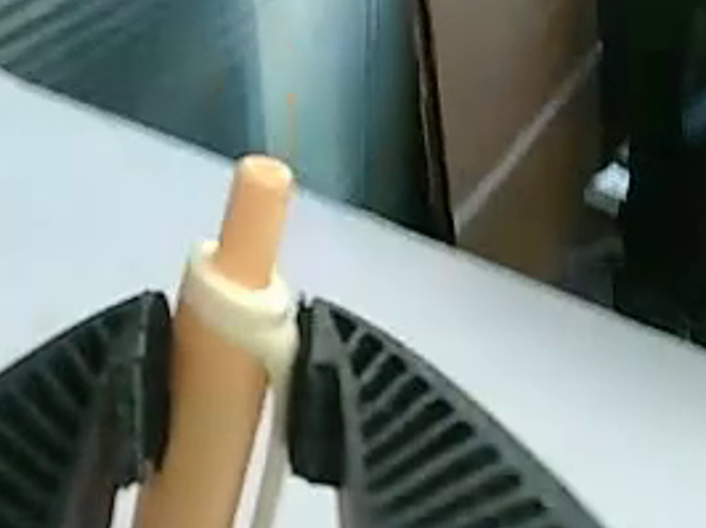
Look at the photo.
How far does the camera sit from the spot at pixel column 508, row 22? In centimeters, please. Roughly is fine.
129 cm
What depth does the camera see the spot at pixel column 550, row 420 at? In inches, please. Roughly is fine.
22 in
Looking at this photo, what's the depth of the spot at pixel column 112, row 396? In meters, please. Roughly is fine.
0.12 m
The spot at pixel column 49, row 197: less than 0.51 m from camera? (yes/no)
no
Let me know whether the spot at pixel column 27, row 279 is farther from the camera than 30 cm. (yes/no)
yes
